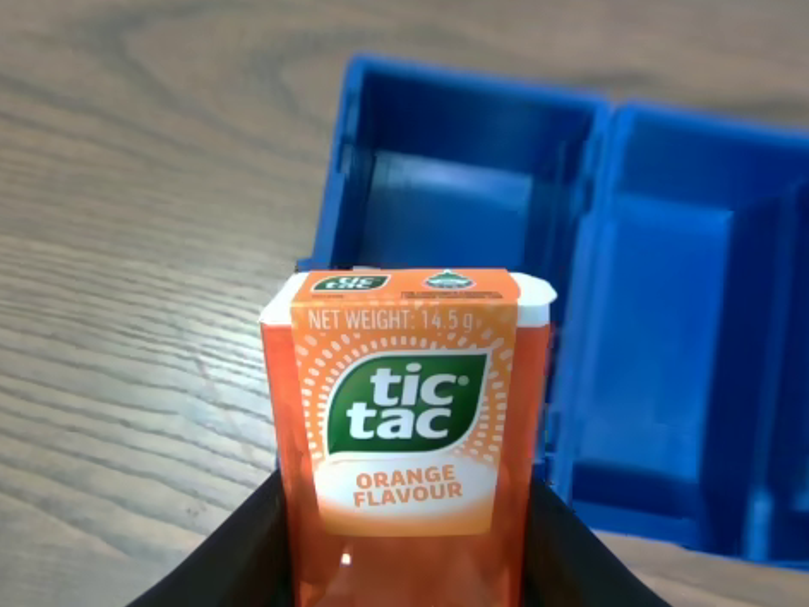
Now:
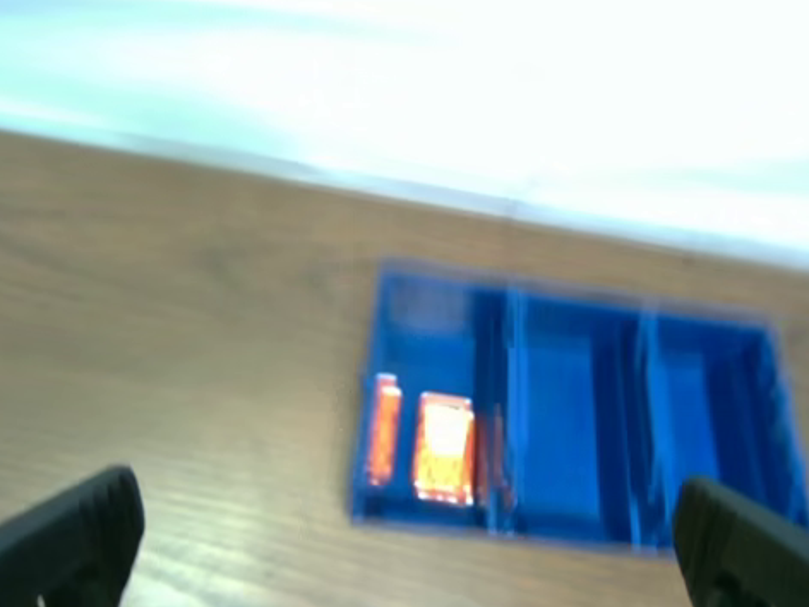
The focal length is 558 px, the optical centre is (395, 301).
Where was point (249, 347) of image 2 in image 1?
[167, 186]
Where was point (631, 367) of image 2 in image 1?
out of view
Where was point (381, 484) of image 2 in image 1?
hidden
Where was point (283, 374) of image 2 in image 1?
[218, 231]
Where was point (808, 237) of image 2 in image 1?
out of view
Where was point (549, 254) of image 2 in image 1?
[683, 26]
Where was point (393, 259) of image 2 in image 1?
[404, 36]
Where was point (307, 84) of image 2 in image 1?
out of view
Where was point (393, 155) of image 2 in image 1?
out of view
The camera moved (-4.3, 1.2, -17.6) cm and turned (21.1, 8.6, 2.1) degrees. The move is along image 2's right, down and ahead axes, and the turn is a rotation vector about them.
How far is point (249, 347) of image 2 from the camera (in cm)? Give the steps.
Same point in image 1: (167, 186)
Lens distortion: small
Without the rotation = (167, 186) rotated by (-21.1, -8.6, -2.1) degrees = (62, 404)
Disparity in x = 62 − 249 = -187 px
Pixels from centre = 62 − 395 = -333 px
Depth = (focal length × move right − pixels from centre × move ahead) ÷ disparity = (558 × (-4.3) − (-333) × (-17.6)) ÷ (-187) = (-2399.4 − 5860.8) ÷ (-187) = -8260.2 ÷ (-187) = 44.2 cm
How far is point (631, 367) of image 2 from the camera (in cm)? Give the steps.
Same point in image 1: out of view, so can't triangulate
Depth ≈ 41.2 cm
